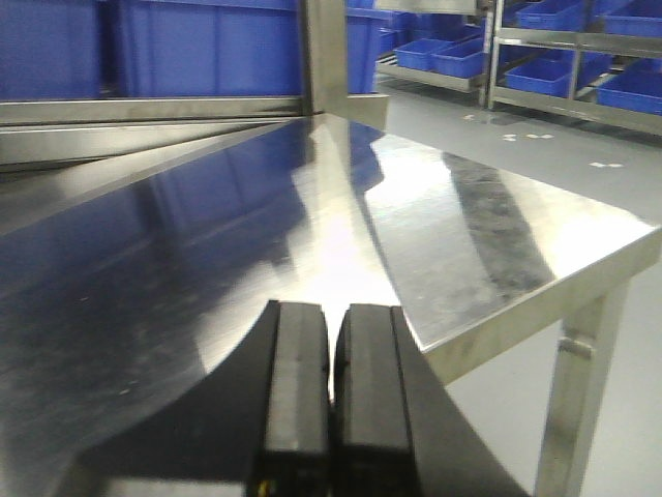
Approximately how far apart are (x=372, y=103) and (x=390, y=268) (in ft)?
1.762

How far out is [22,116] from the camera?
0.634 m

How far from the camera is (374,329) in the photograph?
4.01 inches

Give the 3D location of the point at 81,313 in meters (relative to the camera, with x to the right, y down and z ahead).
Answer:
(-0.154, 0.056, 0.331)

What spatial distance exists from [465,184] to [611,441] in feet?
3.013

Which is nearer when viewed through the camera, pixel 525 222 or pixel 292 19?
pixel 525 222

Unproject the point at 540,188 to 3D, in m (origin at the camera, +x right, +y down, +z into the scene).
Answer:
(0.211, -0.035, 0.495)

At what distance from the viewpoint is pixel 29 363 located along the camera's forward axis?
0.936 feet

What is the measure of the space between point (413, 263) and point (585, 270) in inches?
4.72

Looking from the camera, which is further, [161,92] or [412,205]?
[161,92]

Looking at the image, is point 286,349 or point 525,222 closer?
point 286,349

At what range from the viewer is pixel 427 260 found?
1.268ft

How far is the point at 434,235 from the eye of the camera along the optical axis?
1.387ft

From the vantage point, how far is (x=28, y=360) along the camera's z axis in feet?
0.945

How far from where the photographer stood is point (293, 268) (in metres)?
0.384

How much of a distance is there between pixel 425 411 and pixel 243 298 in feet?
0.916

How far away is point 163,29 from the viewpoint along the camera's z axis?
0.718 meters
